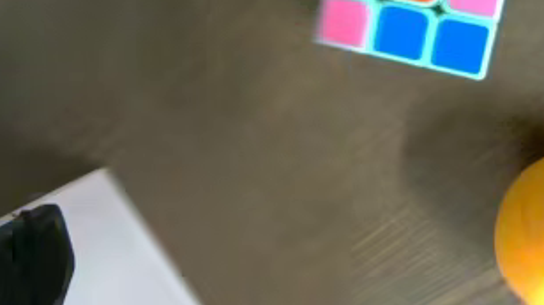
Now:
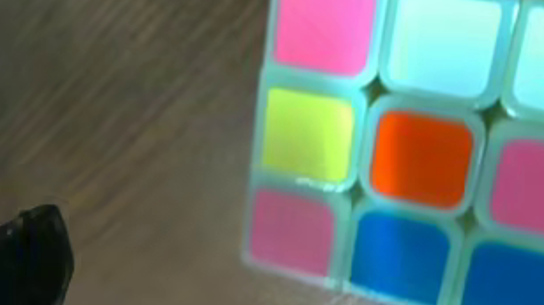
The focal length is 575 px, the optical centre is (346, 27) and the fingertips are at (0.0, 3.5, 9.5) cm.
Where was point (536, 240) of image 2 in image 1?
[470, 17]
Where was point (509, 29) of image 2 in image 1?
out of view
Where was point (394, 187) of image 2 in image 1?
out of view
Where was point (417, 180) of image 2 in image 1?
out of view
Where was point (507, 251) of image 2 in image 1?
[457, 24]
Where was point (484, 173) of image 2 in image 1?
out of view
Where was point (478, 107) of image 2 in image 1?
out of view
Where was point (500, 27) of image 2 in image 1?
out of view
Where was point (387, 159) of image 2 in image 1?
out of view
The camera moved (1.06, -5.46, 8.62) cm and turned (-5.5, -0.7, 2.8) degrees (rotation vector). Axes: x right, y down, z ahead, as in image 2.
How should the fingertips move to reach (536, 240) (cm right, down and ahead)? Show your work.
In image 1: (470, 17)
Lens distortion: small
With the camera's turn undone = (470, 17) rotated by (5.5, 0.7, -2.8) degrees = (476, -45)
Disparity in y = -45 - 240 = -285 px
Pixels from centre = -45 - 27 = -72 px
Depth = (focal length * move down - pixels from centre * move ahead) / disparity = (575 * (-5.46) - (-72) * 8.62) / (-285) = (-3139.5 - (-620.64)) / (-285) = -2518.86 / (-285) = 8.8 cm
Right of the camera = (x - centre x) * depth / focal length = (536 - 346) * 8.8 / 575 = 2.9 cm
Down from the camera = (y - centre y) * depth / focal length = (240 - 27) * 8.8 / 575 = 3.3 cm
Offset = (right, down, depth) - fingertips = (2.9, 3.3, 8.8) - (0.0, 3.5, 9.5) = (2.9, -0.2, -0.7) cm
Is that point where the fingertips would close? maybe
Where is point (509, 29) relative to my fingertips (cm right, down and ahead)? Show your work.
In image 1: out of view, so can't triangulate
Estimated depth: about 8.2 cm
Right of the camera = (x - centre x) * depth / focal length = (509 - 346) * 8.2 / 575 = 2.3 cm
Down from the camera = (y - centre y) * depth / focal length = (29 - 27) * 8.2 / 575 = 0.0 cm
Offset = (right, down, depth) - fingertips = (2.3, 0.0, 8.2) - (0.0, 3.5, 9.5) = (2.3, -3.5, -1.3) cm
Is that point where the fingertips would close? no
